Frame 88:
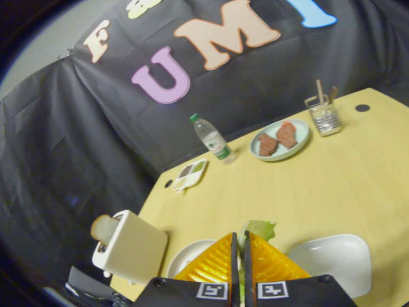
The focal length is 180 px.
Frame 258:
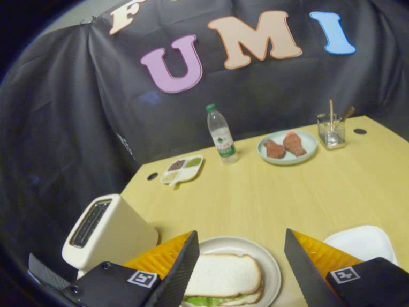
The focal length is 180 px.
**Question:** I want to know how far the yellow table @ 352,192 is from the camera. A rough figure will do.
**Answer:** 301 mm

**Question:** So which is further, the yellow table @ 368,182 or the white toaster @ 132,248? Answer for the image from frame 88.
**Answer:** the white toaster

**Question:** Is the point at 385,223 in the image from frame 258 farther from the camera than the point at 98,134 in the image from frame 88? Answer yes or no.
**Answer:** no

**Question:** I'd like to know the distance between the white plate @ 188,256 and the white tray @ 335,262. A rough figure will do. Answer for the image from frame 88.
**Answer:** 324 mm

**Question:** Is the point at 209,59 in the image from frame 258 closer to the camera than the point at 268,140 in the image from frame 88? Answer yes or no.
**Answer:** no

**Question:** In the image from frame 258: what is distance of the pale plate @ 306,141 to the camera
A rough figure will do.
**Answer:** 559 mm

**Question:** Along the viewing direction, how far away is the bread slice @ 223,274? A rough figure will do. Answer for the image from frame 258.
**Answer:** 230 mm

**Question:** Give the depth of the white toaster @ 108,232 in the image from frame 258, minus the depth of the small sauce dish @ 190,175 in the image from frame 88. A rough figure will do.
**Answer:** -491 mm

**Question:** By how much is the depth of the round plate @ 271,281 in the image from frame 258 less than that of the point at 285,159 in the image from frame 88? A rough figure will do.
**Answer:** 285 mm

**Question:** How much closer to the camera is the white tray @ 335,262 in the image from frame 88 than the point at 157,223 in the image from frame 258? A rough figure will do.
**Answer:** 291 mm

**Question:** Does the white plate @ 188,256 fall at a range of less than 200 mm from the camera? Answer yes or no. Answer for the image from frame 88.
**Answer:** no

